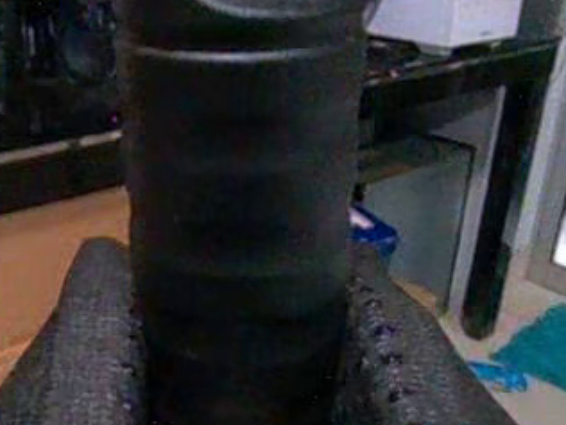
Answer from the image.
Prompt: What distance separates the black grip at (x=239, y=149) from the camera? Measure in cm. Digits only.
Response: 6.7

Prompt: The surface at (x=326, y=250) — depth? Measure in cm. Digits only.
Response: 7.4

Prompt: Does the surface at (x=271, y=242) sit beyond the 10 cm mark from the camera? Reply YES or NO.
Response: NO

